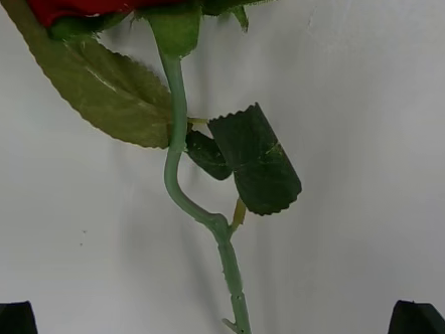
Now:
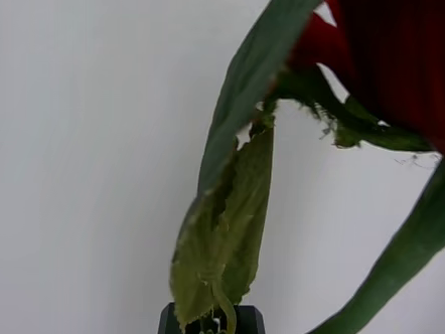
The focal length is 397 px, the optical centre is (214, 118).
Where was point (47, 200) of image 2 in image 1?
[334, 110]
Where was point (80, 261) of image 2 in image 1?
[344, 200]
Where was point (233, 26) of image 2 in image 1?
out of view
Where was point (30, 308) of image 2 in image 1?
[270, 241]
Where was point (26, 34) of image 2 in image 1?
out of view
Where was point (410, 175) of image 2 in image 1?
out of view
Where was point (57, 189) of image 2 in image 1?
[351, 97]
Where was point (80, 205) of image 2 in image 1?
[370, 127]
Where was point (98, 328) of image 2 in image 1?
[334, 287]
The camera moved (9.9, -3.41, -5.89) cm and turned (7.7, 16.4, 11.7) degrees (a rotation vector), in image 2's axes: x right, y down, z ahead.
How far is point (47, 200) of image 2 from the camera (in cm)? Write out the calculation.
Match in image 1: (334, 110)
Lens distortion: small
Without the rotation = (334, 110) rotated by (-7.7, -16.4, -11.7) degrees = (219, 151)
Disparity in x = 219 - 47 = 172 px
Pixels from centre = 219 - 214 = 5 px
Depth = (focal length · move right - pixels from centre · move ahead) / disparity = (397 · 9.9 - 5 · (-5.89)) / 172 = (3930.3 - (-29.45)) / 172 = 3959.75 / 172 = 23.0 cm
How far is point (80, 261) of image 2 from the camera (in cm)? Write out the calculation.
Match in image 1: (344, 200)
Lens distortion: small
Without the rotation = (344, 200) rotated by (-7.7, -16.4, -11.7) degrees = (248, 235)
Disparity in x = 248 - 80 = 168 px
Pixels from centre = 248 - 214 = 34 px
Depth = (focal length · move right - pixels from centre · move ahead) / disparity = (397 · 9.9 - 34 · (-5.89)) / 168 = (3930.3 - (-200.26)) / 168 = 4130.56 / 168 = 24.6 cm
